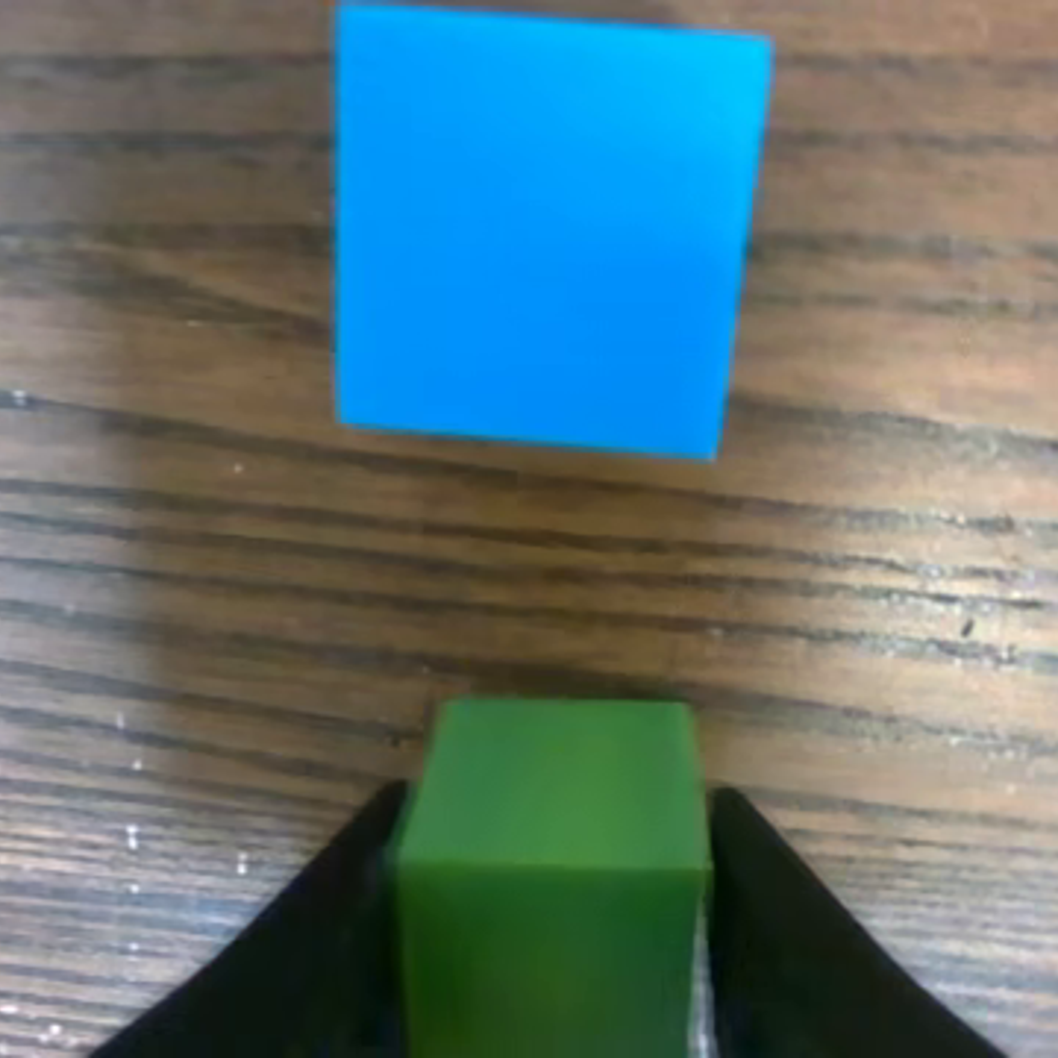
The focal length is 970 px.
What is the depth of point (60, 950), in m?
0.118
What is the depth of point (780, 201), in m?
0.085
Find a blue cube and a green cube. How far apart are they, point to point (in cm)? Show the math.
Blue cube: pixel (548, 136), depth ≈ 6.7 cm
Green cube: pixel (553, 839), depth ≈ 8.0 cm
Offset in the image plane ≈ 5.3 cm
Depth offset = 8.0 − 6.7 = 1.3 cm
Distance = √(offset in the image plane² + depth offset²) = √(5.3² + 1.3²) = 5.5 cm
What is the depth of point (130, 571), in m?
0.100
